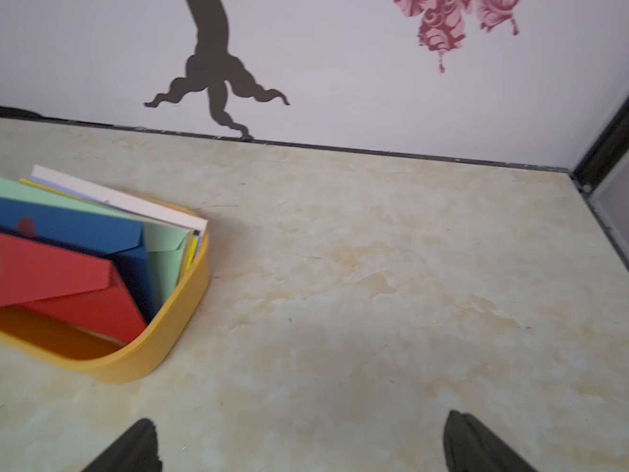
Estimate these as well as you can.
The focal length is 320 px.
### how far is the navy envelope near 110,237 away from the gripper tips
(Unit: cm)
21cm

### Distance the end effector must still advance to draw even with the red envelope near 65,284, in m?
0.13m

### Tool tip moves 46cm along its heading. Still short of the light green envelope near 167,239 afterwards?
no

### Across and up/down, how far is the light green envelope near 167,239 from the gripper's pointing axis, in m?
0.12m left / 0.03m down

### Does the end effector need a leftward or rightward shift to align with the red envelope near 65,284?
left

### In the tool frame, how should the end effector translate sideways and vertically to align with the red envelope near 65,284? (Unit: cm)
17cm left / 3cm down

